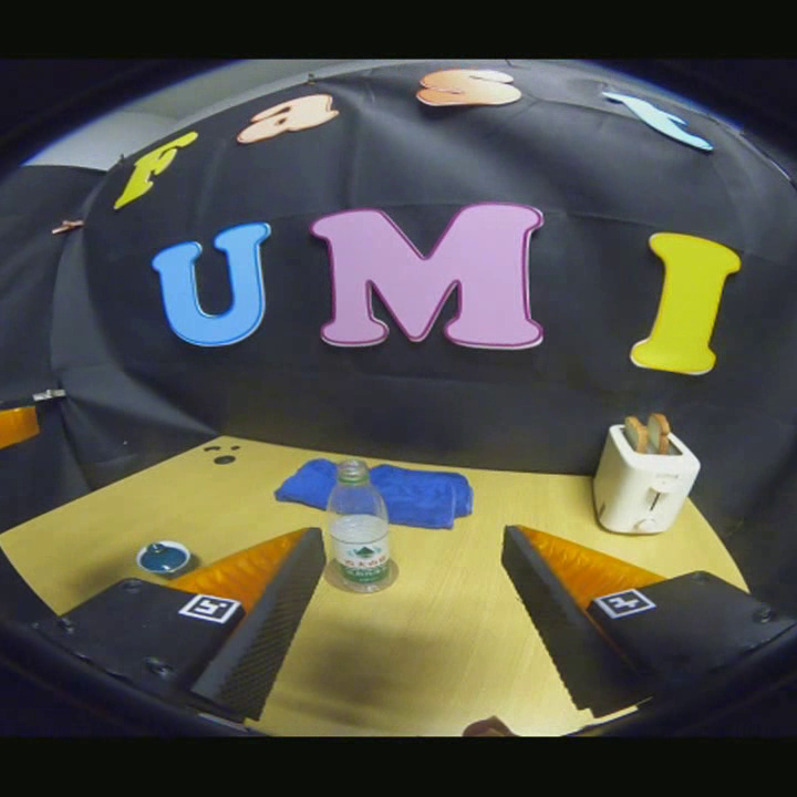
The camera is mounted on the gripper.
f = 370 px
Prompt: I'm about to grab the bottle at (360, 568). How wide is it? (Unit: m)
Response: Approx. 0.065 m

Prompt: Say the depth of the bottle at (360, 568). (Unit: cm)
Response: Approx. 40.0 cm

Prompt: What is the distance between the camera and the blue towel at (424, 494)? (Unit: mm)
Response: Approx. 664 mm

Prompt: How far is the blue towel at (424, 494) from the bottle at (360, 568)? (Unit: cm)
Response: Approx. 28.4 cm

